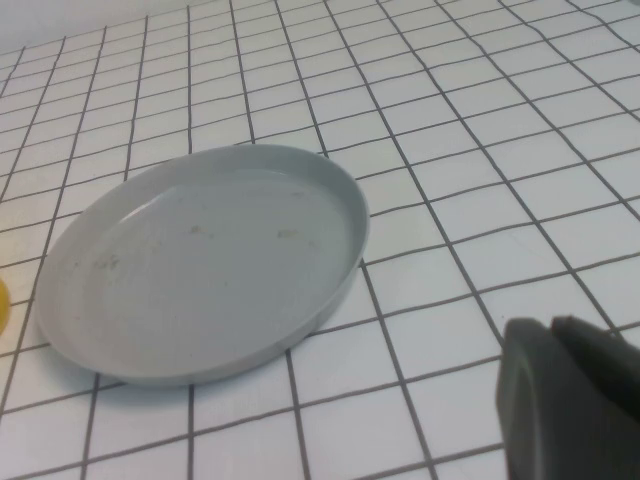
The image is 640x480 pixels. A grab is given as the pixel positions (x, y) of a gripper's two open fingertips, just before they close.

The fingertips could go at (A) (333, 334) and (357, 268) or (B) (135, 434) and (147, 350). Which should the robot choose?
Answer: B

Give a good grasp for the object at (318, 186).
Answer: [[313, 283], [381, 318]]

